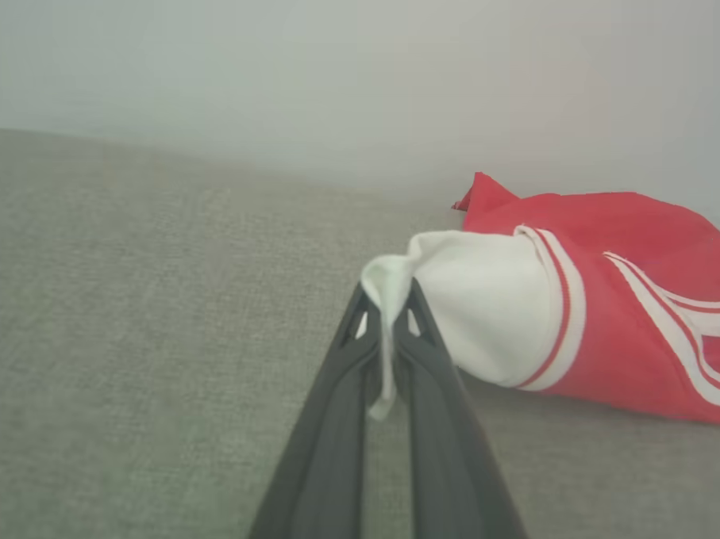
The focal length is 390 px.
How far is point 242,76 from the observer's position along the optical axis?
422 mm

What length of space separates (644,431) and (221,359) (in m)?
0.217

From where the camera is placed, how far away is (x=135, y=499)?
141 millimetres

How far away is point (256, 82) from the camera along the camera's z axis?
0.425 m

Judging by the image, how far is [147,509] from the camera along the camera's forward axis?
0.456 feet

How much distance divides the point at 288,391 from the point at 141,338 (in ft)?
0.234

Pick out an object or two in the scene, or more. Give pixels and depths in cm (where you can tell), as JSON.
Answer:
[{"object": "jersey", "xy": [615, 319]}, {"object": "wall", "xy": [296, 64], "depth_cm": 40.7}]

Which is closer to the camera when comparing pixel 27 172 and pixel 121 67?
pixel 27 172

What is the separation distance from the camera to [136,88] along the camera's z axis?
0.445 metres

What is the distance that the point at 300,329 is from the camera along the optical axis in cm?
20.4

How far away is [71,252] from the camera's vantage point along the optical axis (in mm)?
220

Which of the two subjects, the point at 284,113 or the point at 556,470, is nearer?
the point at 556,470

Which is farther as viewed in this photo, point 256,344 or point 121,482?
point 256,344

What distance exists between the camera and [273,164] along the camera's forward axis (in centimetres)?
48.8

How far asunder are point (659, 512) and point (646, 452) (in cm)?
2.9

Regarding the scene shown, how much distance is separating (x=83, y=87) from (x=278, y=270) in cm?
39.6

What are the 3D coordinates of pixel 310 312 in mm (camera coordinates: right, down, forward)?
(-26, 23, 213)

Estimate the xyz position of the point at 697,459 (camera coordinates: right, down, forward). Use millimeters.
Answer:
(175, 100, 180)
